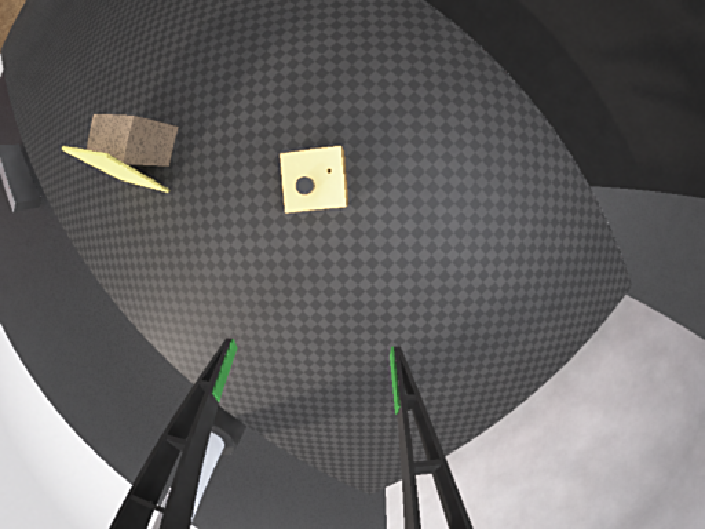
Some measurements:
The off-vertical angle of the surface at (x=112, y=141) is 90 degrees.
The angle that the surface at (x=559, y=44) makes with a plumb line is 0 degrees.
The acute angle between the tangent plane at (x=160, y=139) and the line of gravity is 0 degrees.
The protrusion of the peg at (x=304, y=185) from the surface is 10 mm.
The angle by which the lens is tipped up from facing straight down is 15 degrees.
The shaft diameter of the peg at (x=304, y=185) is 17 mm.
